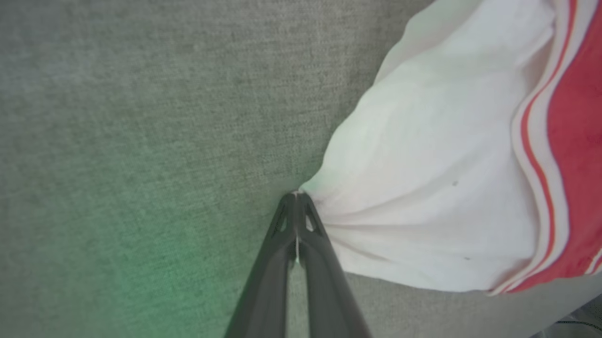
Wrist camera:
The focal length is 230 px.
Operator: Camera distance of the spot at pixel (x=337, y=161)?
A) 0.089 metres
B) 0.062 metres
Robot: A
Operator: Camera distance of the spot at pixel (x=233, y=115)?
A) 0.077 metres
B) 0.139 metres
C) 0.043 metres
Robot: A
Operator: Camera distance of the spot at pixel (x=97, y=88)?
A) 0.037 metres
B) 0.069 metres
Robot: B
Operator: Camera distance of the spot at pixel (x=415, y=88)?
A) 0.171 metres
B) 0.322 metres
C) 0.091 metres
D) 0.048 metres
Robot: C
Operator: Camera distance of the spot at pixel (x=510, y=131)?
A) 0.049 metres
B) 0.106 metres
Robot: B
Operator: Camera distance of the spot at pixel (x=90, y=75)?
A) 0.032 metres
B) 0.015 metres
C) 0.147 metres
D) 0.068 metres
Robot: D
